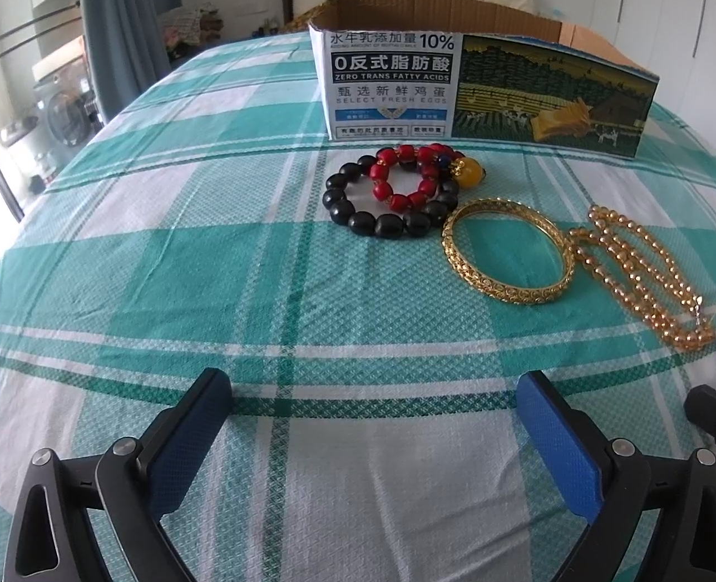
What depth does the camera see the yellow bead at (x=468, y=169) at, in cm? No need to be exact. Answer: 17 cm
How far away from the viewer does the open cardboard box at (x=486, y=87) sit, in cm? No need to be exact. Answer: 19 cm
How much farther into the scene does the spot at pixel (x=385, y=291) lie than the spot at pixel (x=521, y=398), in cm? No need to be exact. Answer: 4 cm
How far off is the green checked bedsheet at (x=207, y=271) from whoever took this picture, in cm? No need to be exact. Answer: 15 cm
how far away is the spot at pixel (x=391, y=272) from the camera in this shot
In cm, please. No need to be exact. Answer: 15 cm
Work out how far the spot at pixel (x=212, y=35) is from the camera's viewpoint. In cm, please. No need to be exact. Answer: 172 cm
